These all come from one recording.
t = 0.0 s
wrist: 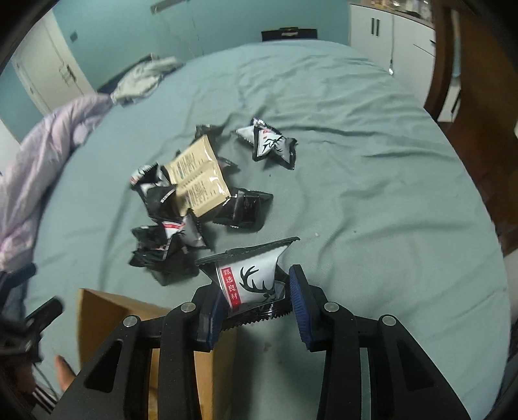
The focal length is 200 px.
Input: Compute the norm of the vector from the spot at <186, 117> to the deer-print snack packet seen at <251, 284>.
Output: From the spot at <186, 117> to the deer-print snack packet seen at <251, 284> it is 396 mm.
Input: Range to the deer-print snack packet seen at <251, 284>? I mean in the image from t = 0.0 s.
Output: The range from the camera to the deer-print snack packet seen at <251, 284> is 105 mm.
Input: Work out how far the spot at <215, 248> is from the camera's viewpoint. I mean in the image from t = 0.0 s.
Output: The depth of the spot at <215, 248> is 231 mm.
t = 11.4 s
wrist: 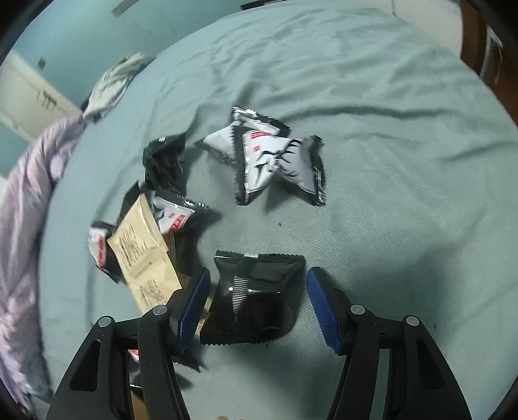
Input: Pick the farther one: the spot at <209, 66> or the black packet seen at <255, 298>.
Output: Given the spot at <209, 66> and the black packet seen at <255, 298>, the farther one from the lens is the spot at <209, 66>.
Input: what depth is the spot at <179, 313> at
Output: In this image, the depth of the spot at <179, 313> is roughly 70 mm.
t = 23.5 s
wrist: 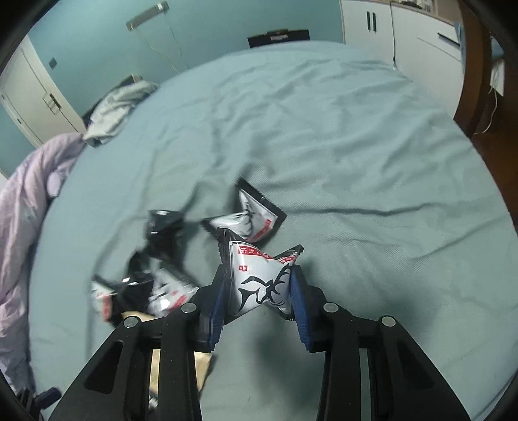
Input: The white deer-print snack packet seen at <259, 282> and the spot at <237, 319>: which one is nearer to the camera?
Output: In this photo, of the white deer-print snack packet seen at <259, 282> and the spot at <237, 319>, the one closer to the camera is the white deer-print snack packet seen at <259, 282>.
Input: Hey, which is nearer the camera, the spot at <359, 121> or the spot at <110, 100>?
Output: For the spot at <359, 121> versus the spot at <110, 100>, closer to the camera is the spot at <359, 121>.
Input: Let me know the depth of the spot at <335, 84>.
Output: The depth of the spot at <335, 84> is 284 mm.
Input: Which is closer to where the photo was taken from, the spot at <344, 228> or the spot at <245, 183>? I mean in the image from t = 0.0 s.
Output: Of the spot at <344, 228> and the spot at <245, 183>, nearest the camera position is the spot at <344, 228>.
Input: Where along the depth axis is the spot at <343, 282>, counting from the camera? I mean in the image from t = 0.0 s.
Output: The spot at <343, 282> lies at roughly 189 mm from the camera.
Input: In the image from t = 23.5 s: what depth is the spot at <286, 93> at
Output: Along the camera's viewing axis, the spot at <286, 93> is 291 mm out.
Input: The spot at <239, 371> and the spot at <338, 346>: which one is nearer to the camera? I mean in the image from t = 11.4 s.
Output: Of the spot at <239, 371> and the spot at <338, 346>, the shallower in depth is the spot at <338, 346>.
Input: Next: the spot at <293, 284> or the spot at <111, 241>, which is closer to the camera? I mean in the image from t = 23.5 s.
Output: From the camera's viewpoint, the closer of the spot at <293, 284> and the spot at <111, 241> is the spot at <293, 284>.
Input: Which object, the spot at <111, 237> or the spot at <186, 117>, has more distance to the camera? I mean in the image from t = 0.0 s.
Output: Between the spot at <111, 237> and the spot at <186, 117>, the greater distance from the camera belongs to the spot at <186, 117>.
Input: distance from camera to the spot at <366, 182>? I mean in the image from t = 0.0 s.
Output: The camera is separated from the spot at <366, 182> by 231 mm.
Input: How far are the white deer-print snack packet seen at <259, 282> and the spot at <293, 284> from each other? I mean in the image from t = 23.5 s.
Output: The straight-line distance between the white deer-print snack packet seen at <259, 282> and the spot at <293, 284> is 20 mm.
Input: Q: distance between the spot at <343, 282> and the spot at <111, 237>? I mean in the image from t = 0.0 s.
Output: The spot at <111, 237> lies at a distance from the spot at <343, 282> of about 342 mm.
